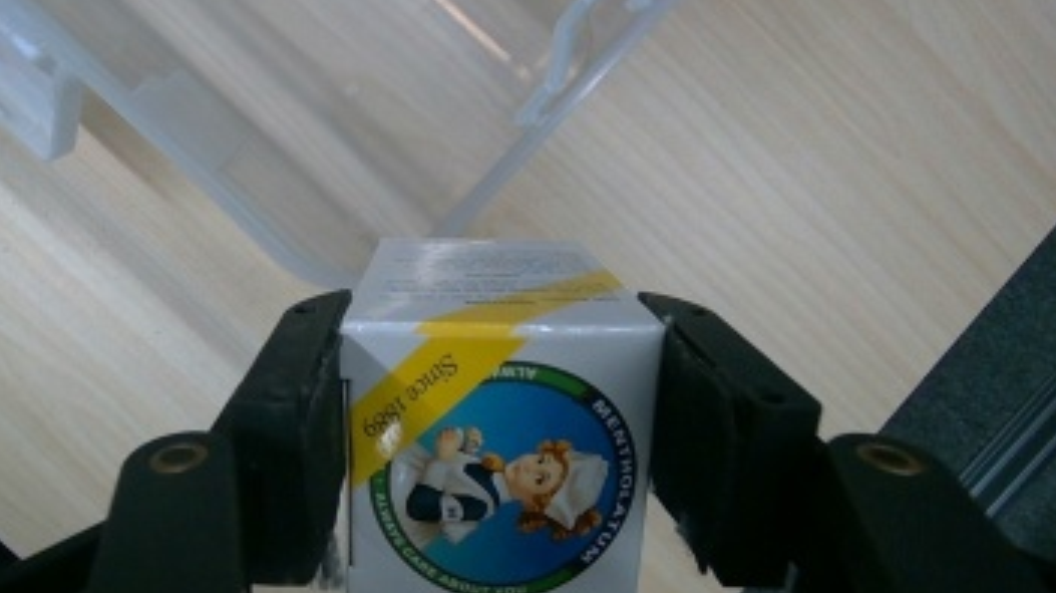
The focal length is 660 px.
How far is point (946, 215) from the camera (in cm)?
33.1
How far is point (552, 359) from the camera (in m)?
0.084
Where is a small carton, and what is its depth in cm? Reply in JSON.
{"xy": [494, 425], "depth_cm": 8.5}
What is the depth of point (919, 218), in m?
0.330
